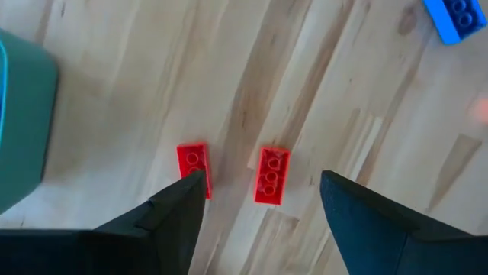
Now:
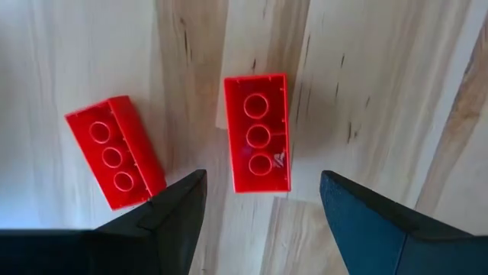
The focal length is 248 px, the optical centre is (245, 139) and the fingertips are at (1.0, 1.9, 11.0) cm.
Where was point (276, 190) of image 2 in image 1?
[273, 203]
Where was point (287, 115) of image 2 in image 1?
[286, 170]
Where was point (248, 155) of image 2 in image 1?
[264, 184]
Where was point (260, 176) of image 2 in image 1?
[267, 195]
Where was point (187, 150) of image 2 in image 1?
[228, 176]
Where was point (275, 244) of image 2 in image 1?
[262, 234]
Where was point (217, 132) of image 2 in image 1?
[247, 170]
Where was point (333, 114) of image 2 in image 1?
[305, 172]
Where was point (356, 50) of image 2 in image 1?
[320, 146]
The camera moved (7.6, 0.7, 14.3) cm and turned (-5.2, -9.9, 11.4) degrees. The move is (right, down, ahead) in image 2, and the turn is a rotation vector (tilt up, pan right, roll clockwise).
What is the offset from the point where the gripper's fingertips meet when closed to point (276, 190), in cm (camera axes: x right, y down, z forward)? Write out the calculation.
Match in image 1: (273, 203)
Lens distortion: small
Corrected for the turn = (273, 203) rotated by (5.2, 9.9, -11.4) degrees = (327, 170)
Parallax in x = 327 − 276 = 51 px
Pixels from centre = 327 − 245 = 82 px
Depth = (focal length × move right − pixels from centre × move ahead) / parallax = (248 × 7.6 − 82 × 14.3) / 51 = (1884.8 − 1172.6) / 51 = 712.2 / 51 = 14.0 cm
Right of the camera = (x − centre x) × depth / focal length = (276 − 245) × 14.0 / 248 = 1.8 cm
Down from the camera = (y − centre y) × depth / focal length = (190 − 139) × 14.0 / 248 = 2.9 cm
From the fingertips = (right, down, depth) − fingertips = (1.8, 2.9, 14.0) − (1.0, 1.9, 11.0) = (0.8, 1.0, 3.0) cm
Would closing now pinch that exact spot? no
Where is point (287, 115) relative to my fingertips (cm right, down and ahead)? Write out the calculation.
Match in image 1: (286, 170)
Lens distortion: small
Corrected for the turn = (286, 170) rotated by (5.2, 9.9, -11.4) degrees = (335, 135)
Parallax in x = 335 − 287 = 48 px
Pixels from centre = 335 − 245 = 90 px
Depth = (focal length × move right − pixels from centre × move ahead) / parallax = (248 × 7.6 − 90 × 14.3) / 48 = (1884.8 − 1287) / 48 = 597.8 / 48 = 12.5 cm
Right of the camera = (x − centre x) × depth / focal length = (287 − 245) × 12.5 / 248 = 2.1 cm
Down from the camera = (y − centre y) × depth / focal length = (115 − 139) × 12.5 / 248 = -1.2 cm
From the fingertips = (right, down, depth) − fingertips = (2.1, -1.2, 12.5) − (1.0, 1.9, 11.0) = (1.1, -3.1, 1.5) cm
Would closing now pinch that exact spot? no
